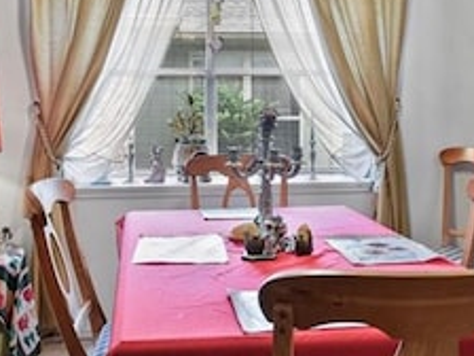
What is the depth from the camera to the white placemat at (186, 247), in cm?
210.5
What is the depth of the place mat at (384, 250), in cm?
209.4
